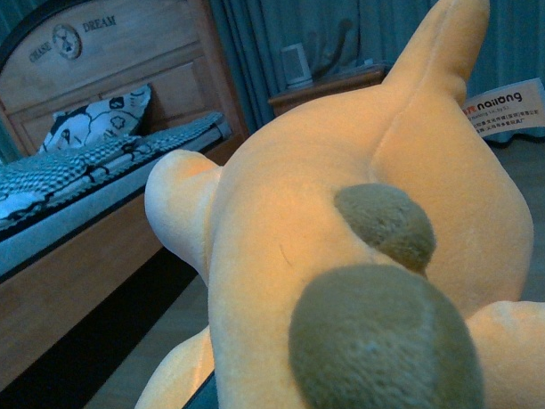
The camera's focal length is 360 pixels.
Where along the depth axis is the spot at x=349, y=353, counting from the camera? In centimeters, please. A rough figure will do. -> 5 cm
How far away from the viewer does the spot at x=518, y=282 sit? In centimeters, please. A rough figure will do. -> 11 cm
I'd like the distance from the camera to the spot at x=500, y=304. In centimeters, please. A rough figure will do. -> 9 cm
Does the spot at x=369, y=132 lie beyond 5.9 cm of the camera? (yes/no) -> yes
